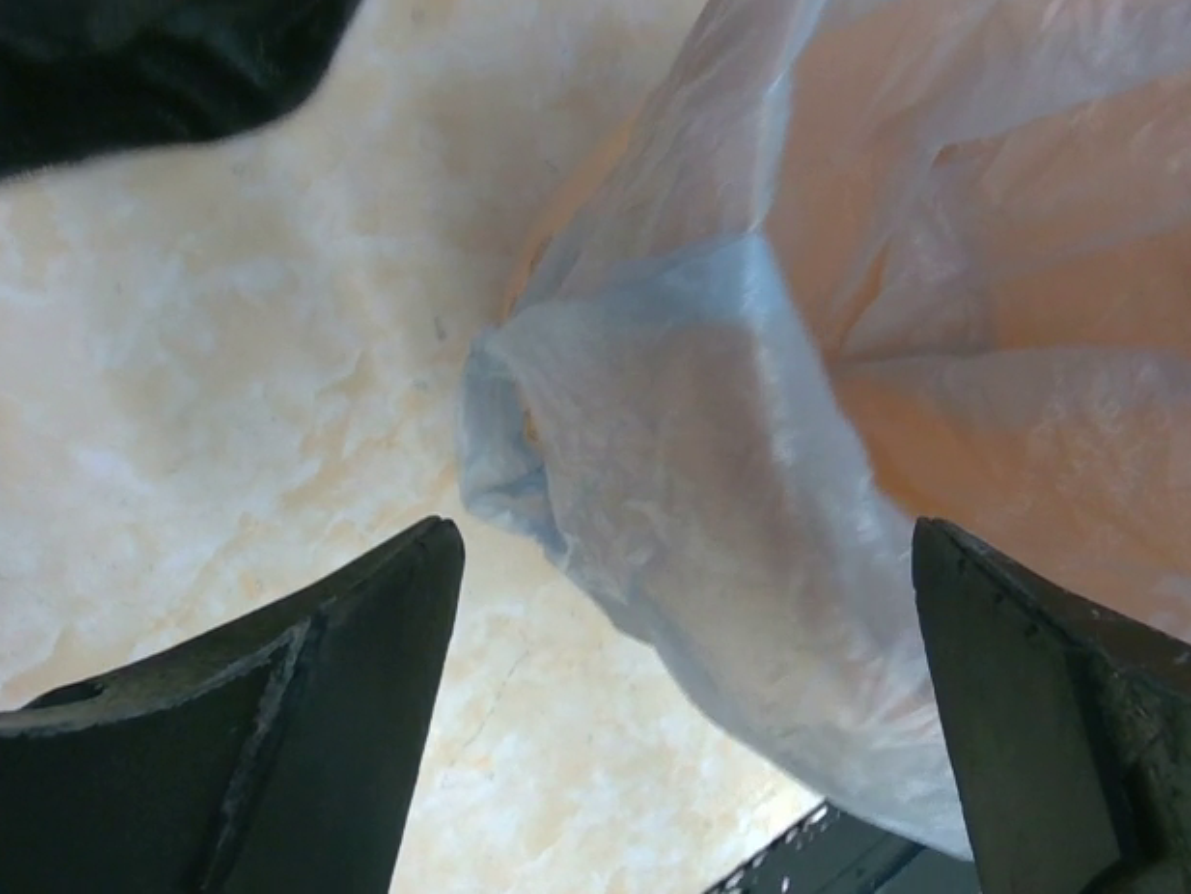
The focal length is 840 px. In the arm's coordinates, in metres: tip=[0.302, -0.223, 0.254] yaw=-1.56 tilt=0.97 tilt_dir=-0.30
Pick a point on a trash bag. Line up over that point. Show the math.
Trash bag: at (1184, 180)
Going straight down, the gripper lands at: (611, 524)
Gap right in the image ≈ 0.207 m
Gap up in the image ≈ 0.110 m
Image right, in the arm's axes = (cos(yaw), sin(yaw)) = (cos(-1.56), sin(-1.56)) = (0.011, -1.000)
Image up, in the arm's axes = (-sin(yaw), cos(yaw)) = (1.000, 0.011)
Move = gap right × image right + gap up × image up = 0.207 × (0.011, -1.000) + 0.110 × (1.000, 0.011) = (0.112, -0.206) m
Goal = tip + move = (0.302, -0.223) + (0.112, -0.206) = (0.414, -0.429) m
Length of the move = √(0.112² + (-0.206)²) = 0.234 m
Already lined up (within 0.02 m)? 0.234 ≥ 0.02, so no
